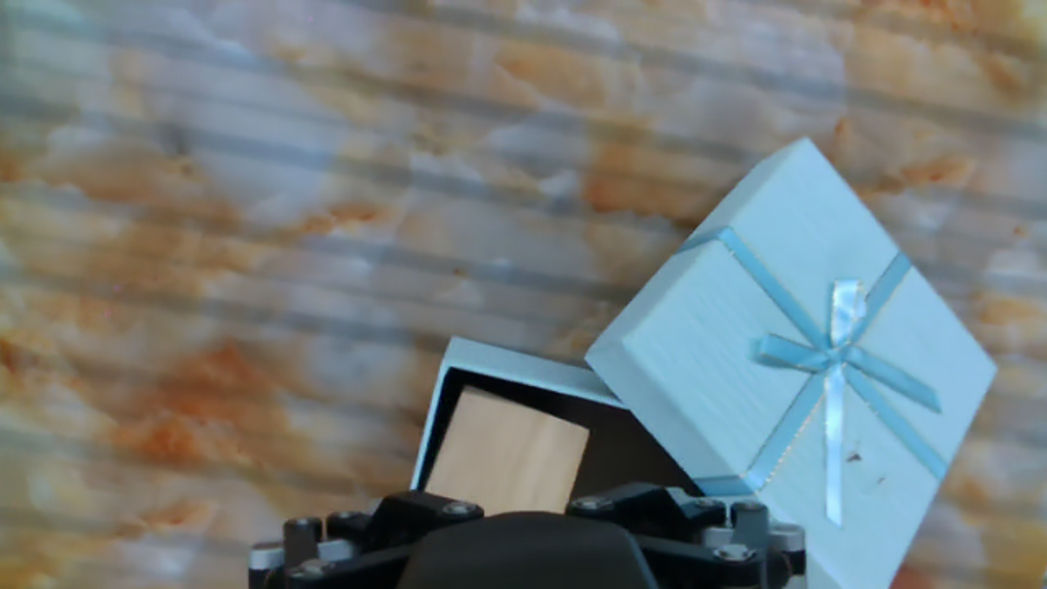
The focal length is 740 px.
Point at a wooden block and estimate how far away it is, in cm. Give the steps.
Position in the image: (511, 450)
Opposite edges: (444, 438), (572, 484)
Size in pixels = sqrt((572 - 444)**2 + (484 - 438)**2) = 136 px
Physical size ~ 5.8 cm
Depth = focal length * physical size / size in pixels = 740 * 5.8 / 136 = 31.6 cm
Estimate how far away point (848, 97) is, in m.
0.37
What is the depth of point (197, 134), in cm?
35.7
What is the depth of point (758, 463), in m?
0.29
